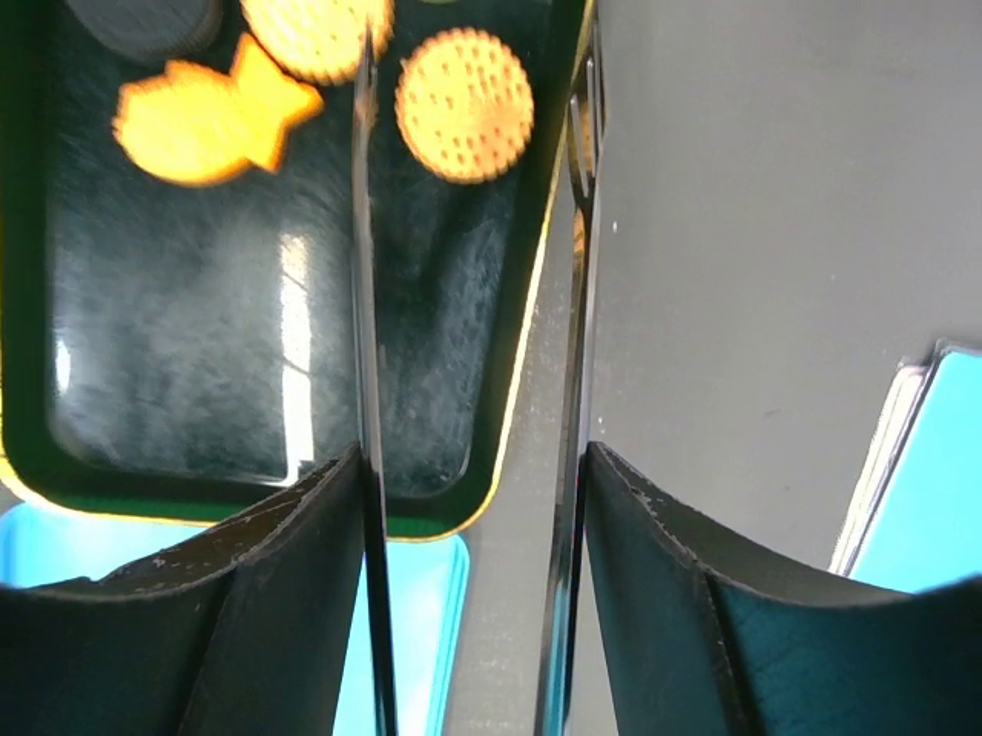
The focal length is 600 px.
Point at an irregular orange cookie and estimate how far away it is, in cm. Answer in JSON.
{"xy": [465, 106], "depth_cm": 20.9}
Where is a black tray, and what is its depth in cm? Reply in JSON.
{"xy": [148, 282], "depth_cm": 21.8}
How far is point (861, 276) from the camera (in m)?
0.270
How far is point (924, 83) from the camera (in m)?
0.250
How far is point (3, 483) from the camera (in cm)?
23.1
